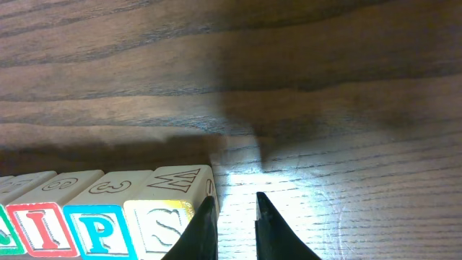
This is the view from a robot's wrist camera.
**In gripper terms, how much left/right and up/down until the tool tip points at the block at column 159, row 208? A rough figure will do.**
3 cm to the left, then 0 cm up

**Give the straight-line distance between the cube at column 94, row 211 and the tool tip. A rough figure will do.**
~6 cm

